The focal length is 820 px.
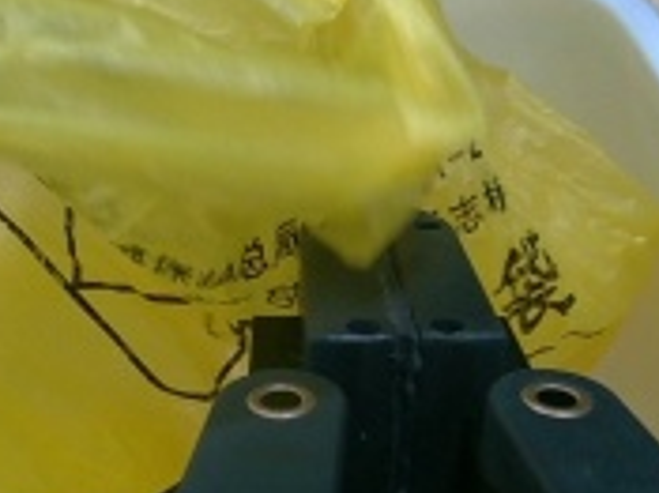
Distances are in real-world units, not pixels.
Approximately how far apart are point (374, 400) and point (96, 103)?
0.047 metres

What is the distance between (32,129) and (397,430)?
5.4 cm

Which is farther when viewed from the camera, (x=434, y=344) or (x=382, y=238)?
(x=382, y=238)

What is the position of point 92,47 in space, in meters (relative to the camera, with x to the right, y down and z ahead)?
(-0.028, -0.024, 0.096)

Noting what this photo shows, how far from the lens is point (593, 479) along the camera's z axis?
64mm

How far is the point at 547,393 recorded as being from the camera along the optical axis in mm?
77

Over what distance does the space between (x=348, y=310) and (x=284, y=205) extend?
2.0 centimetres

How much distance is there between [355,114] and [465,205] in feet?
0.112

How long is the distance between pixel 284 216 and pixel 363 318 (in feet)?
0.078

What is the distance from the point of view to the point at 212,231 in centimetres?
10.8

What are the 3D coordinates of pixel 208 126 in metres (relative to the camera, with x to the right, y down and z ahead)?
(-0.014, -0.014, 0.097)

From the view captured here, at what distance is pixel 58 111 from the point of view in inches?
3.72

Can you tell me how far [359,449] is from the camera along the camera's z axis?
8.4 centimetres

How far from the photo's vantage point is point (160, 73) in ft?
0.317

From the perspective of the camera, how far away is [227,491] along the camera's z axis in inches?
2.50

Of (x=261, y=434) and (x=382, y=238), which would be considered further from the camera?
(x=382, y=238)

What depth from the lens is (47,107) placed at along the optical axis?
94 millimetres

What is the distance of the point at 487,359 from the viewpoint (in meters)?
0.084

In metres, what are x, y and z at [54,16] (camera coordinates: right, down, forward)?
(-0.033, -0.028, 0.098)

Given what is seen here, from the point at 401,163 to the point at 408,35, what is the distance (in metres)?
0.016
